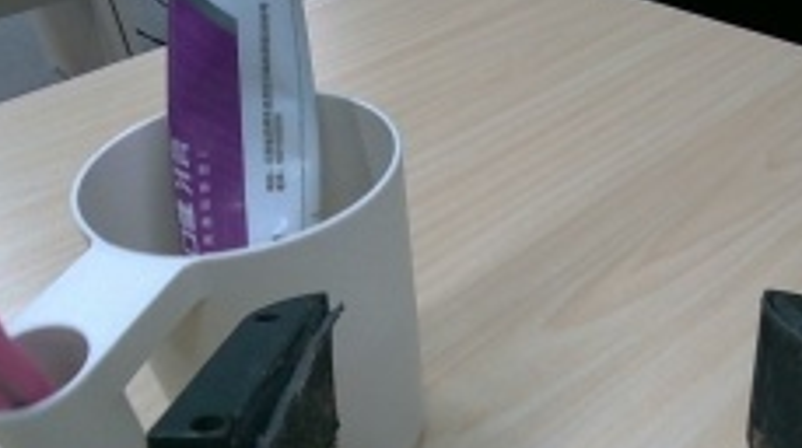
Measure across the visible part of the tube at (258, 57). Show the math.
True size ≈ 3.2 cm
Endpoints: (169, 62), (309, 55)
Apparent size = √((309 - 169)² + (62 - 55)²) = 140 px
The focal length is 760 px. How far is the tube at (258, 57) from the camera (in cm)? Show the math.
Distance = focal length · true size / apparent size = 760 · 3.2 / 140 = 17.4 cm
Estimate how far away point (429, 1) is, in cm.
51.8
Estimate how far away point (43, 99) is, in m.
0.422
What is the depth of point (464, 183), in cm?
34.7
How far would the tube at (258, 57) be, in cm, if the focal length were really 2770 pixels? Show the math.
Distance = focal length · true size / apparent size = 2770 · 3.2 / 140 = 63.3 cm
